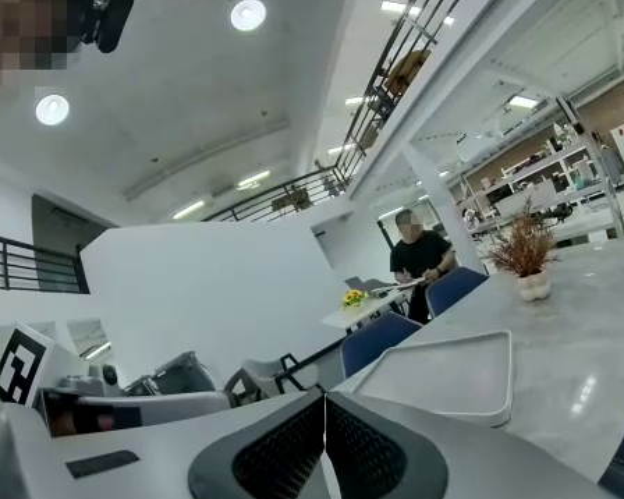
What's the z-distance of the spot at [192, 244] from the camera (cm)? 294.3 centimeters
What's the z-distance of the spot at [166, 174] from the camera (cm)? 516.1 centimeters
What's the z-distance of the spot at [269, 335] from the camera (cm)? 288.8 centimeters
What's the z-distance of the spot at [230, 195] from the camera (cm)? 692.6 centimeters
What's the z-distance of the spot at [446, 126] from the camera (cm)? 330.9 centimeters
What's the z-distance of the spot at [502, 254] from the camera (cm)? 48.0 centimeters
